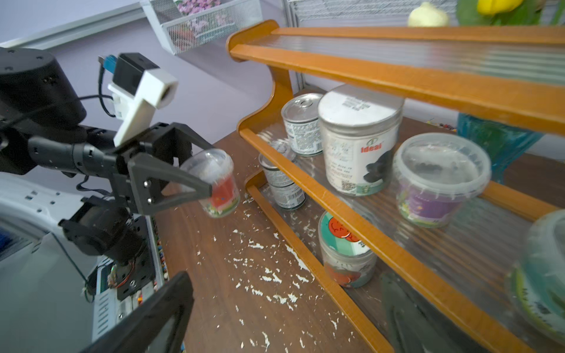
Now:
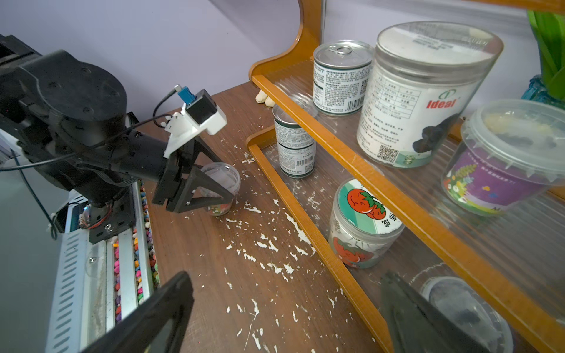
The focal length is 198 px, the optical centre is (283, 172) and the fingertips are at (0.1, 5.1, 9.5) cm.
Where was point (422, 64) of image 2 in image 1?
[346, 125]
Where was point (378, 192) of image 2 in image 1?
[343, 221]
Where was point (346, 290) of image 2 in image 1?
[344, 310]
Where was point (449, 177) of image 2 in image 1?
[397, 199]
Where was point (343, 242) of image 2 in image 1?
[333, 266]
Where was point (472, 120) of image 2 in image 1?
[397, 156]
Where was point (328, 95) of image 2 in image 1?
[299, 142]
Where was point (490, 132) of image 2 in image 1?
[406, 166]
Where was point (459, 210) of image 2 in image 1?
[412, 225]
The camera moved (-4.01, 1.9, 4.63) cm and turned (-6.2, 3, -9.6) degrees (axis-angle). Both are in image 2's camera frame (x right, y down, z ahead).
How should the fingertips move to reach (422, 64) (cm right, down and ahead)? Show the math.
Match in image 1: (346, 125)
Lens distortion: small
Without the rotation = (346, 125) rotated by (6.2, -3, 9.6) degrees = (345, 113)
Shift in x = 345 - 422 = -77 px
Pixels from centre = 345 - 283 = 62 px
Depth = (focal length × move right - pixels from centre × move ahead) / shift = (198 × (-4.01) - 62 × 4.63) / (-77) = (-793.98 - 287.06) / (-77) = -1081.04 / (-77) = 14.0 cm
Right of the camera ≈ 9.8 cm
Down from the camera ≈ -7.1 cm
From the fingertips = (right, down, depth) - fingertips = (9.8, -7.1, 14.0) - (0.1, 5.1, 9.5) = (9.7, -12.2, 4.5) cm
Between the fingers? no
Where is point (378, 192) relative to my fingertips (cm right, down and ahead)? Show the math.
Match in image 1: (343, 221)
Lens distortion: small
Without the rotation = (343, 221) rotated by (6.2, -3, 9.6) degrees = (324, 206)
Shift in x = 324 - 378 = -54 px
Pixels from centre = 324 - 283 = 41 px
Depth = (focal length × move right - pixels from centre × move ahead) / shift = (198 × (-4.01) - 41 × 4.63) / (-54) = (-793.98 - 189.83) / (-54) = -983.81 / (-54) = 18.2 cm
Right of the camera = (x - centre x) × depth / focal length = (378 - 283) × 18.2 / 198 = 8.7 cm
Down from the camera = (y - centre y) × depth / focal length = (192 - 172) × 18.2 / 198 = 1.8 cm
From the fingertips = (right, down, depth) - fingertips = (8.7, 1.8, 18.2) - (0.1, 5.1, 9.5) = (8.6, -3.3, 8.7) cm
Between the fingers? no
